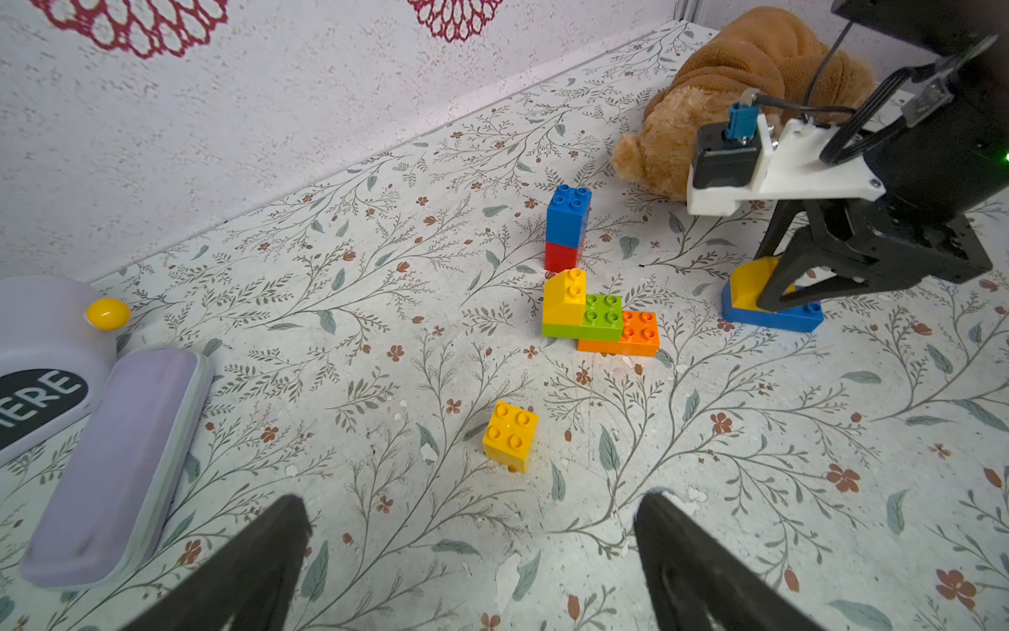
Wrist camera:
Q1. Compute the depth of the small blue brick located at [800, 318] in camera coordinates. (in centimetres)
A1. 28.5 centimetres

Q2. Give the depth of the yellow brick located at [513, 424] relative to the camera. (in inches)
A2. 9.7 inches

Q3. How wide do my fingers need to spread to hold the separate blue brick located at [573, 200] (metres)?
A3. 0.035 metres

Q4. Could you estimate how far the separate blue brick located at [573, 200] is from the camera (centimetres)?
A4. 30.7 centimetres

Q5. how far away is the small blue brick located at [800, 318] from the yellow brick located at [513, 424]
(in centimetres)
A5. 24.9 centimetres

